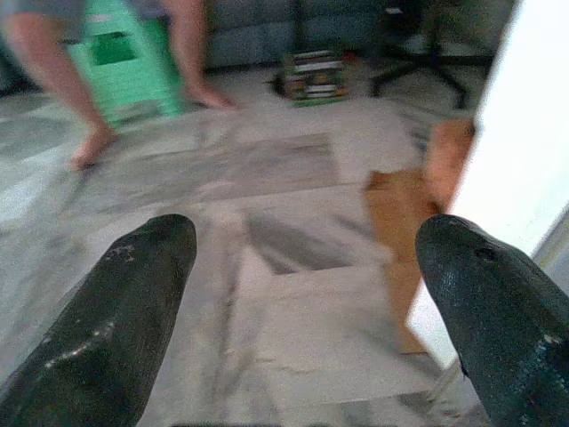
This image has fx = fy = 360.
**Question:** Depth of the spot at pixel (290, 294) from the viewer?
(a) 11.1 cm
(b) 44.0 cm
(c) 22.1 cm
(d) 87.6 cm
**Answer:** (d)

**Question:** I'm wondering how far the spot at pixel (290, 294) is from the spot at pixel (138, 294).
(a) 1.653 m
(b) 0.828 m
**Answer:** (b)

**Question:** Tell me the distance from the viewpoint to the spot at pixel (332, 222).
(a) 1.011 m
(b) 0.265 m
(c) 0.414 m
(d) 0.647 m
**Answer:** (a)

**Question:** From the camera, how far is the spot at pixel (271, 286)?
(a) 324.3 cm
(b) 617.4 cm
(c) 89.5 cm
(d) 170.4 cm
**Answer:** (c)

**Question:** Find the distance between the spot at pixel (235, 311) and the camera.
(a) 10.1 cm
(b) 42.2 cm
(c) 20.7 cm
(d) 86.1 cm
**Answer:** (d)

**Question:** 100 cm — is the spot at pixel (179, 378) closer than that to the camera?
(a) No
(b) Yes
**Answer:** (b)

